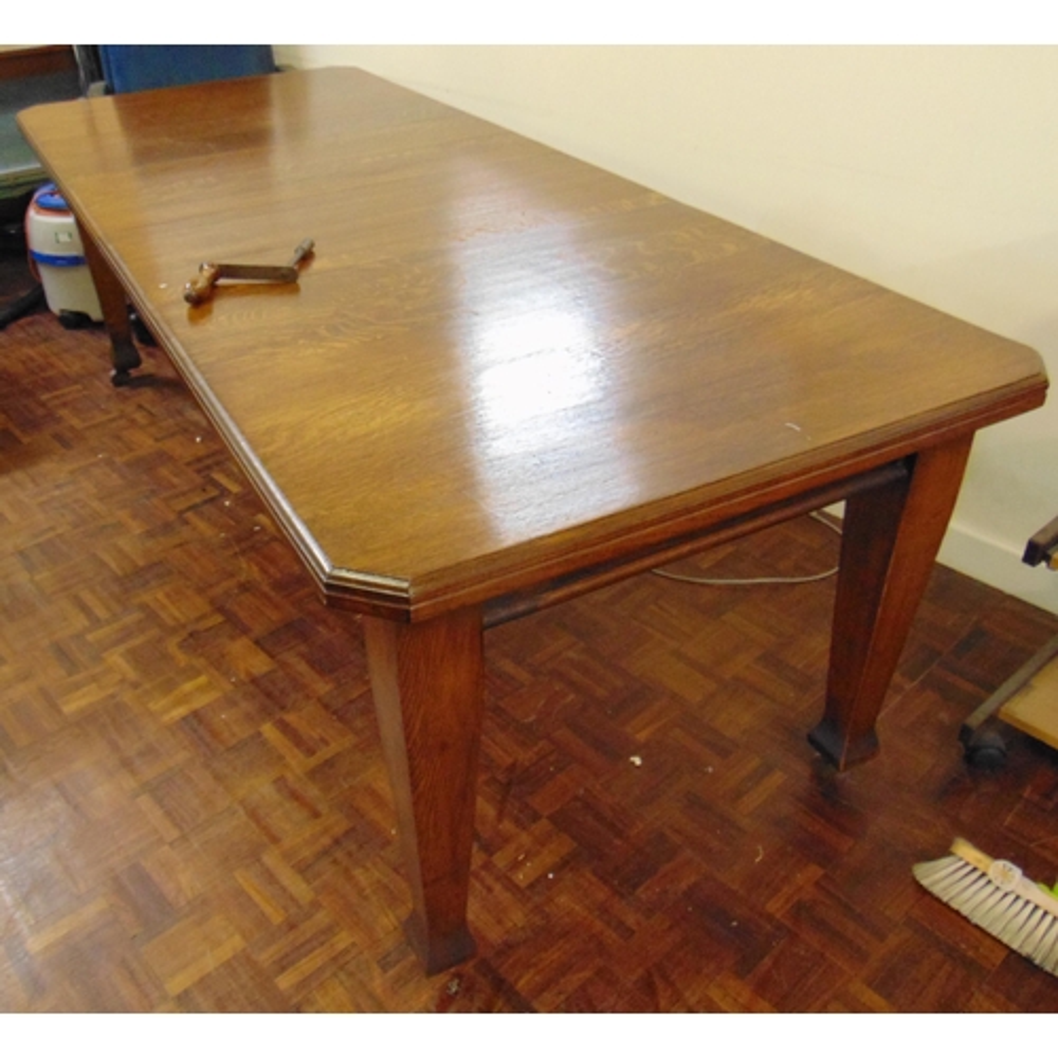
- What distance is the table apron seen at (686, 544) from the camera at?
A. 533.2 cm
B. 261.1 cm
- B.
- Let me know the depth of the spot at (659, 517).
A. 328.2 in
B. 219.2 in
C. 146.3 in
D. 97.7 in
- D.
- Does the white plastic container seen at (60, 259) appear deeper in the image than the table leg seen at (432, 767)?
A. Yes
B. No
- A.
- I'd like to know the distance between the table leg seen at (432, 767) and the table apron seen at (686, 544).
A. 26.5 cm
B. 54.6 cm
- B.
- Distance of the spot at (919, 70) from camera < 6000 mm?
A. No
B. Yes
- B.
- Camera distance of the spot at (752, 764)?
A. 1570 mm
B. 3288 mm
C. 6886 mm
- B.
